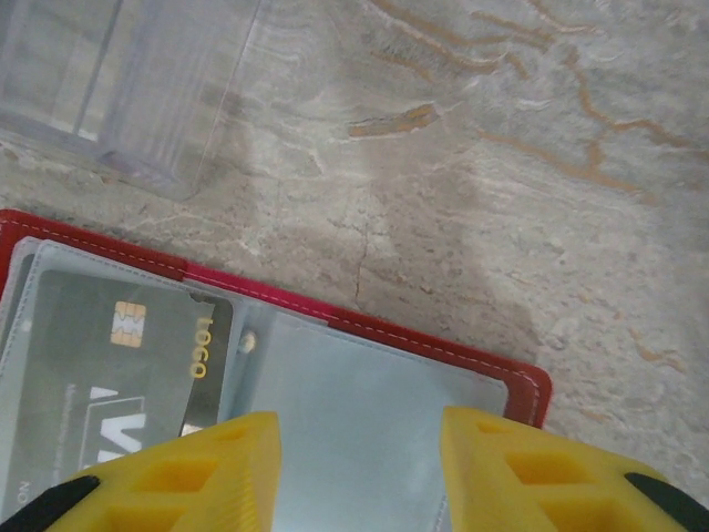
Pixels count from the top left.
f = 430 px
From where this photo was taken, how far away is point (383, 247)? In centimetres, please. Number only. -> 11.8
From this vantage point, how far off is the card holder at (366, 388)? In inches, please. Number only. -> 4.6
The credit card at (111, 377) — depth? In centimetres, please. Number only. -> 11.2
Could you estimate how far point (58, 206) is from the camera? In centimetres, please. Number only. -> 12.9
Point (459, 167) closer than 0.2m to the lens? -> Yes
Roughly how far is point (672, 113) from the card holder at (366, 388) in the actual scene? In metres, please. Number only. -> 0.107
